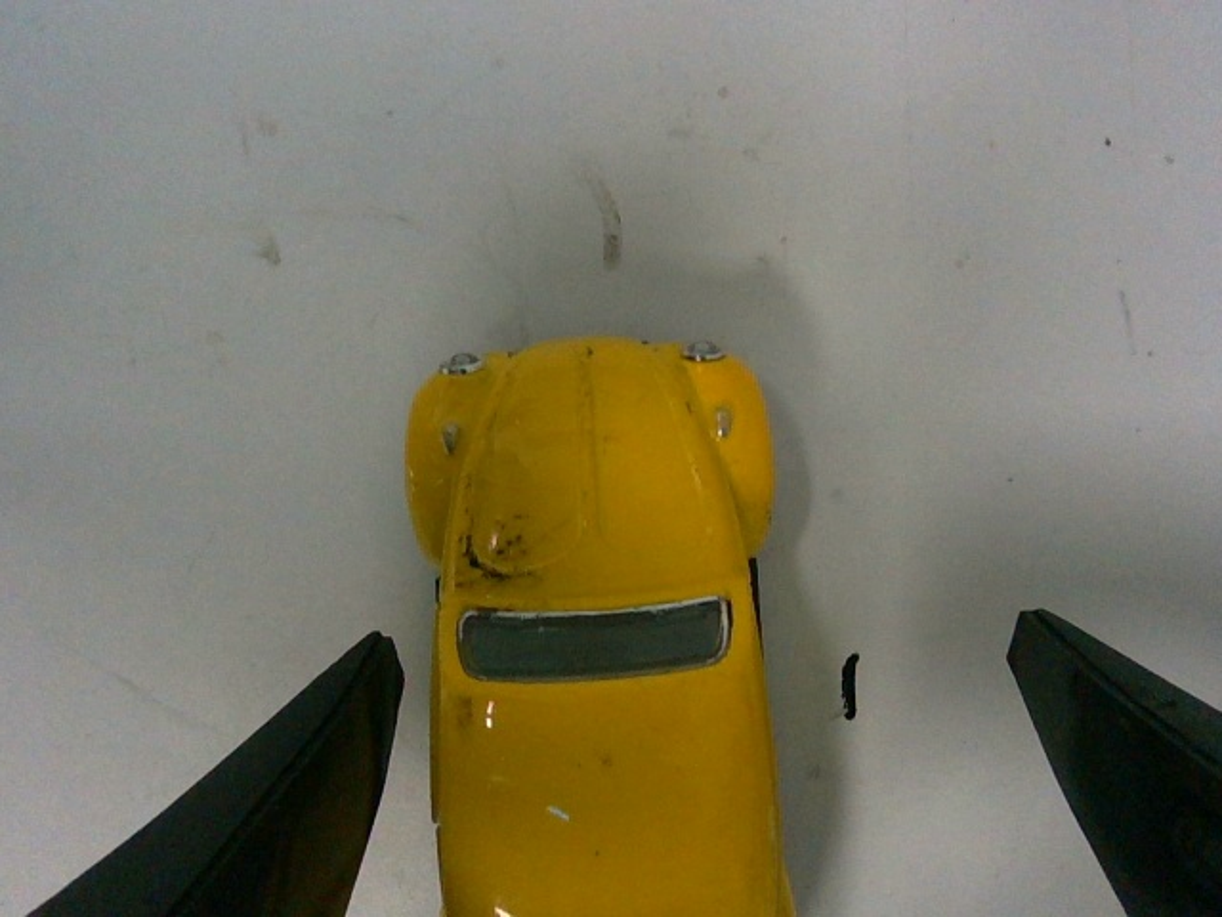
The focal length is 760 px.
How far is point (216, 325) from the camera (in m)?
0.113
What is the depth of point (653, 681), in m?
0.083
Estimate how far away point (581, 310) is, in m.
0.117
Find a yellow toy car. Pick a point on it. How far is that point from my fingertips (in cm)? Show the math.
Where the fingertips would meet: pixel (671, 638), depth ≈ 10.0 cm
Yellow toy car: pixel (592, 472), depth ≈ 8.7 cm
Forward = object depth - fingertip depth = 8.7 - 10.0 = -1.3 cm
Right of the fingertips ≈ -1.0 cm
Down from the fingertips ≈ -2.2 cm
Distance = sqrt(forward^2 + right^2 + down^2) = sqrt((-1.3)^2 + (-1.0)^2 + (-2.2)^2) = 2.7 cm
